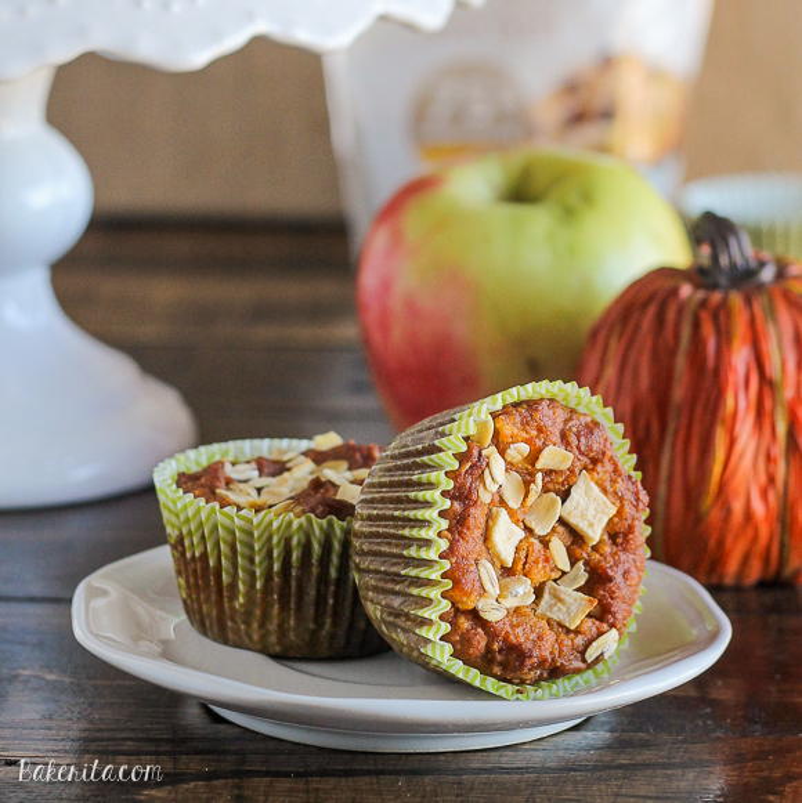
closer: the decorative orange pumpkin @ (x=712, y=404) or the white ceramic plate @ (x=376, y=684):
The white ceramic plate.
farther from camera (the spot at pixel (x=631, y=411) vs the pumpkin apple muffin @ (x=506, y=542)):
The spot at pixel (x=631, y=411).
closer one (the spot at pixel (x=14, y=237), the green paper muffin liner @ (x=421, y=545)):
The green paper muffin liner @ (x=421, y=545).
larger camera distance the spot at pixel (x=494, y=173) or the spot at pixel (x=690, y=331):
The spot at pixel (x=494, y=173).
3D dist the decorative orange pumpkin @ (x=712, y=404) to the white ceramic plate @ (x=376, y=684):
5.3 in.
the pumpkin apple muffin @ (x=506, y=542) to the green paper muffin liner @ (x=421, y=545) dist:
0.8 in.
